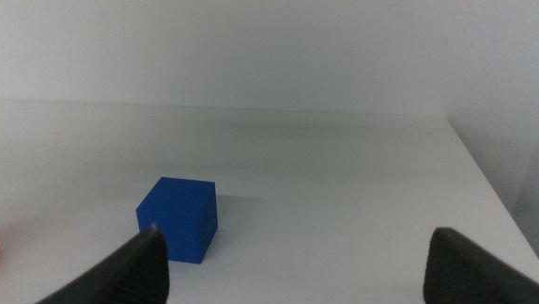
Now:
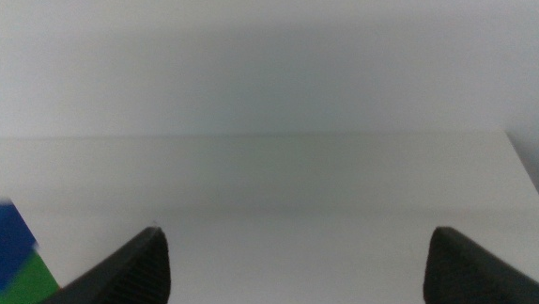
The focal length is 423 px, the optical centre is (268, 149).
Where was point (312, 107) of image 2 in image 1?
[265, 82]
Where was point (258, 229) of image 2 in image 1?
[201, 178]
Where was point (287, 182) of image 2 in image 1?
[235, 144]
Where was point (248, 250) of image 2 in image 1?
hidden
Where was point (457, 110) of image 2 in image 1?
[401, 93]
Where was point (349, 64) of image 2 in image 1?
[303, 38]
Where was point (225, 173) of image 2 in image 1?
[172, 135]
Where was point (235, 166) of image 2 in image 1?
[183, 130]
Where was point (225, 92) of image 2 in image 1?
[179, 60]
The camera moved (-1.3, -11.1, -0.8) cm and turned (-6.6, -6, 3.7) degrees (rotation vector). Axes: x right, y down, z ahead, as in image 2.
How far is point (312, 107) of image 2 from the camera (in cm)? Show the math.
Same point in image 1: (265, 82)
Lens distortion: small
Without the rotation = (265, 82) rotated by (6.6, 6, -3.7) degrees = (304, 29)
Disparity in y = 29 - 107 = -78 px
Pixels from centre = 29 - 149 = -120 px
Depth = (focal length * move down - pixels from centre * move ahead) / disparity = (423 * (-11.1) - (-120) * (-0.8)) / (-78) = (-4695.3 - 96) / (-78) = -4791.3 / (-78) = 61.4 cm
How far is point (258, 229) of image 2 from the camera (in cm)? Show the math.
Same point in image 1: (201, 178)
Lens distortion: small
Without the rotation = (201, 178) rotated by (6.6, 6, -3.7) degrees = (246, 132)
Disparity in y = 132 - 229 = -97 px
Pixels from centre = 132 - 149 = -17 px
Depth = (focal length * move down - pixels from centre * move ahead) / disparity = (423 * (-11.1) - (-17) * (-0.8)) / (-97) = (-4695.3 - 13.6) / (-97) = -4708.9 / (-97) = 48.5 cm
